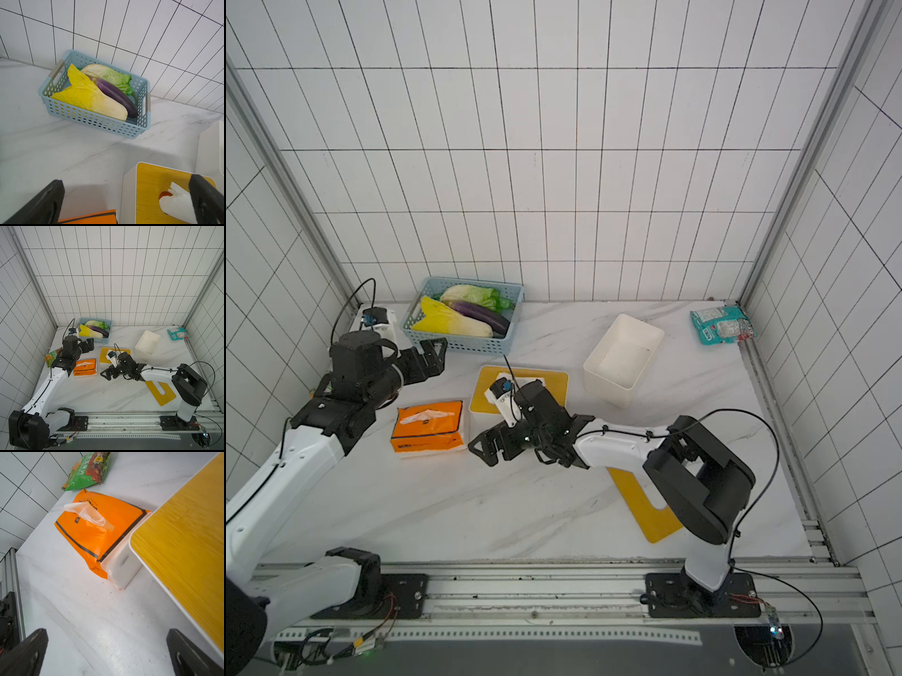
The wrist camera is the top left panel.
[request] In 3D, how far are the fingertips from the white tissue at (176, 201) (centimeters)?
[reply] Distance from the claw tips to the white tissue at (176, 201) is estimated at 23.8 cm.
